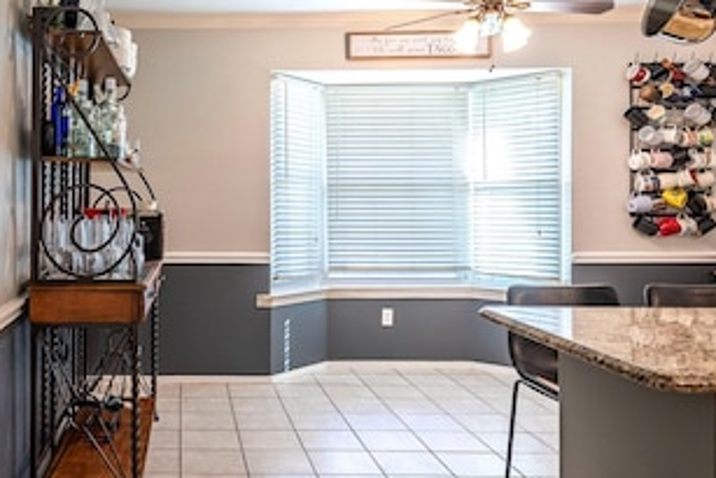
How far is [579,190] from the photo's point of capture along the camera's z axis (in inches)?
194

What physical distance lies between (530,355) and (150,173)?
111 inches

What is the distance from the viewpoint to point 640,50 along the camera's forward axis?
4.94 meters

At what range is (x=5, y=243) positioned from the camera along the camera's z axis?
7.69ft

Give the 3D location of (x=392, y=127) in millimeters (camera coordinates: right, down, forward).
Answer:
(232, -822, 5258)

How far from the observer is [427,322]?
17.2 ft

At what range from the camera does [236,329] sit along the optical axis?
467 centimetres

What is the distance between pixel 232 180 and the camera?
462cm

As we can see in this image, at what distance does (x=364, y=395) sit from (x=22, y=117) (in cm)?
278

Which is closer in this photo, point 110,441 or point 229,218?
point 110,441

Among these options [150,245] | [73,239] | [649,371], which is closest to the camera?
[649,371]

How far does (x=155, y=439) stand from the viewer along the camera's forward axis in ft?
11.6

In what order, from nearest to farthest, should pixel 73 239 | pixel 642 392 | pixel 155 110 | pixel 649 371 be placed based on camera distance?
1. pixel 649 371
2. pixel 642 392
3. pixel 73 239
4. pixel 155 110

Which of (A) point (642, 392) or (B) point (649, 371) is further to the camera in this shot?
(A) point (642, 392)

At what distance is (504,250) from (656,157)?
1.12 m

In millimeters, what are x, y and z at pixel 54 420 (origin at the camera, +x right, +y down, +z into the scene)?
(-1333, 797, 3002)

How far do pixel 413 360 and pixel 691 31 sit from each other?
3.41 metres

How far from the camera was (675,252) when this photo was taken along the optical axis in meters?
5.00

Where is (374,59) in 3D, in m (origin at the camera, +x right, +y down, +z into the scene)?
(0.09, -1.21, 4.79)

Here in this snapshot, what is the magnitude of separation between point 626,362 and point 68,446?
2361 mm

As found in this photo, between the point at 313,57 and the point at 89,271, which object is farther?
the point at 313,57

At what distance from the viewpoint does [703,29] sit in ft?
7.17

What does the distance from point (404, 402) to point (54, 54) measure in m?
2.85
